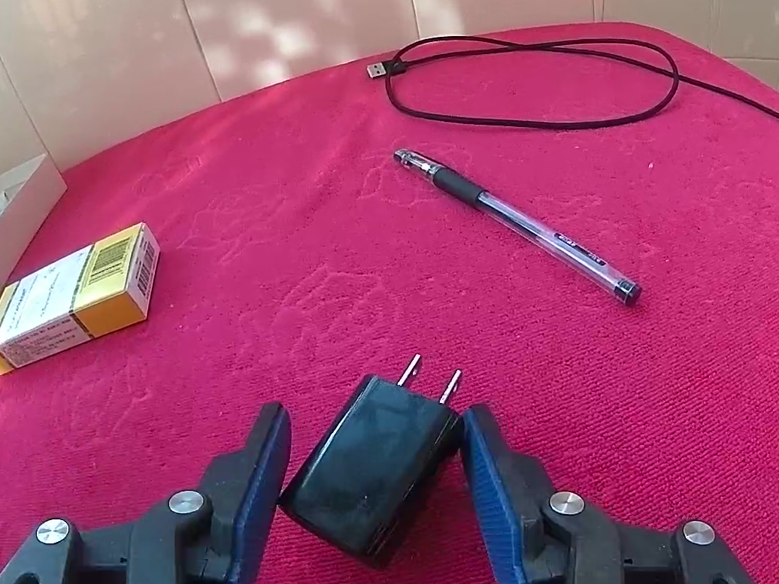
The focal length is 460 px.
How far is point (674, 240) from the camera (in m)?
0.167
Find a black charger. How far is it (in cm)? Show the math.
Position in the image: (380, 476)
Endpoints: (335, 419), (431, 480)
Size in pixels = √((431 − 335)² + (480 − 419)²) = 114 px
Real size ≈ 2.8 cm
Distance from the camera = focal length × real size ÷ size in pixels = 460 × 2.8 ÷ 114 = 11.3 cm
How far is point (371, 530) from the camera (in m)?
0.097
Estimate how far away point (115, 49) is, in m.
0.331
